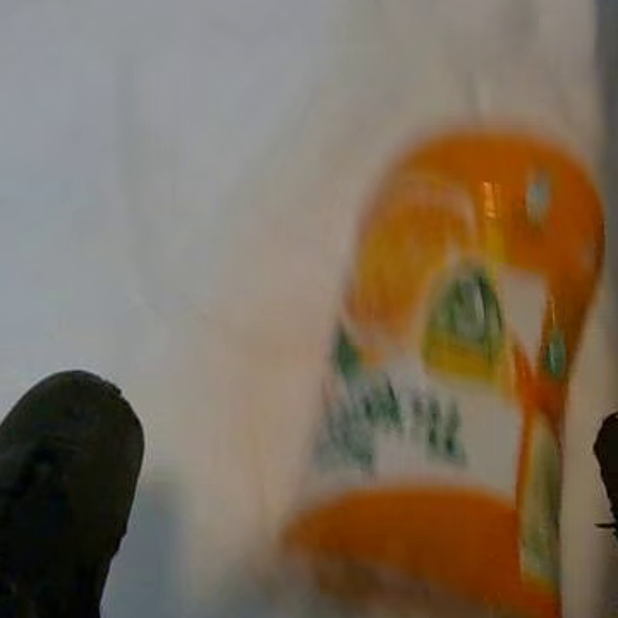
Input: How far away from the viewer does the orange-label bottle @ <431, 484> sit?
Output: 12.5 centimetres.
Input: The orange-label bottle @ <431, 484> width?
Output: 4.7 centimetres.
